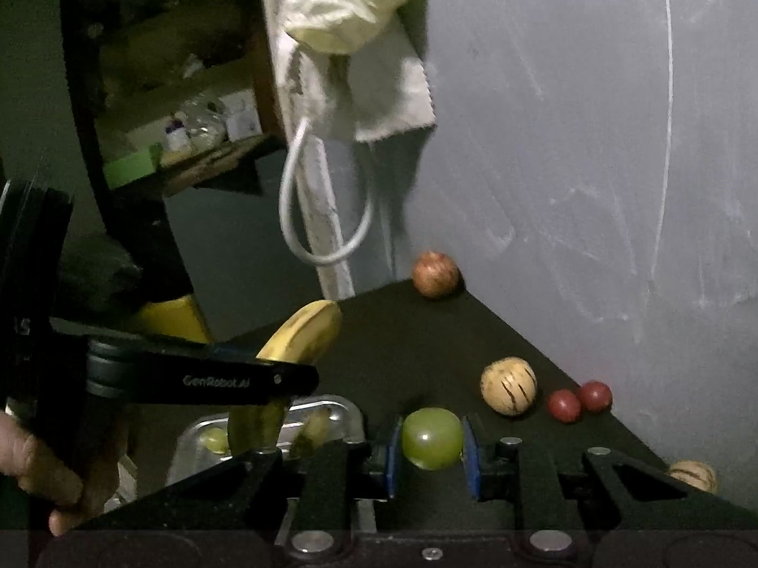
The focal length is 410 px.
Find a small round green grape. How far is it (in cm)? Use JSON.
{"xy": [432, 433], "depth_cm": 13.7}
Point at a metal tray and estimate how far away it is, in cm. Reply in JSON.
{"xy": [191, 458], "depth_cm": 35.8}
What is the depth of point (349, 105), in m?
0.507
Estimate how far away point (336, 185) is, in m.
0.751
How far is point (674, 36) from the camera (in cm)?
17.4
